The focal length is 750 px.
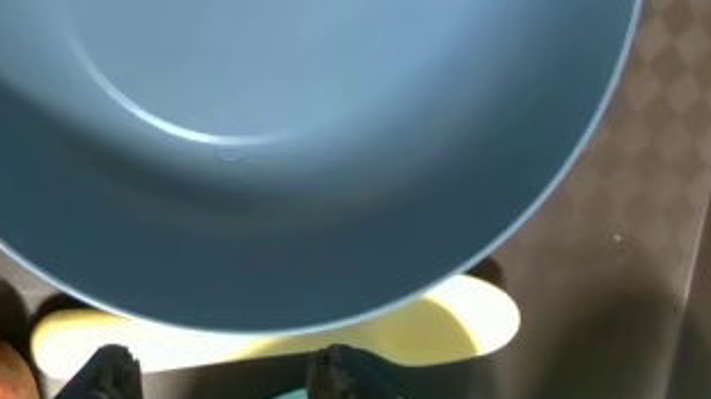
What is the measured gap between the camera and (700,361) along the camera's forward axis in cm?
31.9

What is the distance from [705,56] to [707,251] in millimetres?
74

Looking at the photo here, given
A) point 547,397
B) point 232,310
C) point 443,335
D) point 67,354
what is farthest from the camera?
point 547,397

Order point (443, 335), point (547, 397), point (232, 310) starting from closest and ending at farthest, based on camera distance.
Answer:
point (232, 310), point (443, 335), point (547, 397)

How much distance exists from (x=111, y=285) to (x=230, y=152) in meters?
0.063

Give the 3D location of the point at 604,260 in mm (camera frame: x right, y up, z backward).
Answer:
(88, -21, -296)

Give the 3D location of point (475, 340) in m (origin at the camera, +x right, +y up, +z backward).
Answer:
(0.039, -0.047, -0.272)

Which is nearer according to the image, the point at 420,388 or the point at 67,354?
the point at 67,354

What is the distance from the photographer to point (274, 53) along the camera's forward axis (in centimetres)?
22.7

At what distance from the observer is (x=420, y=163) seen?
0.777ft

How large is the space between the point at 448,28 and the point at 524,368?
0.131 m

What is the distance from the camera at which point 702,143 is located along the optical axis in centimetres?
29.9

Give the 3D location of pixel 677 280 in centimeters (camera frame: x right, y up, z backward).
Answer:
(11.9, -2.9, -31.1)

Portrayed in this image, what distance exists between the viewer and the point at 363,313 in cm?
20.7

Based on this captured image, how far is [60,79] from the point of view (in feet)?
0.666

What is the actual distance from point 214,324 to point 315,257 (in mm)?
40

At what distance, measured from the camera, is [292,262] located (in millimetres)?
218

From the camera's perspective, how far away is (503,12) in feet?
0.769

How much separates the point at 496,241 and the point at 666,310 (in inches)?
5.04

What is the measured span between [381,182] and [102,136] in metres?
0.087

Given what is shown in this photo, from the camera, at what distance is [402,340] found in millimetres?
262

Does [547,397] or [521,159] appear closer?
[521,159]

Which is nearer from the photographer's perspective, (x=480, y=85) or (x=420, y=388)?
(x=480, y=85)
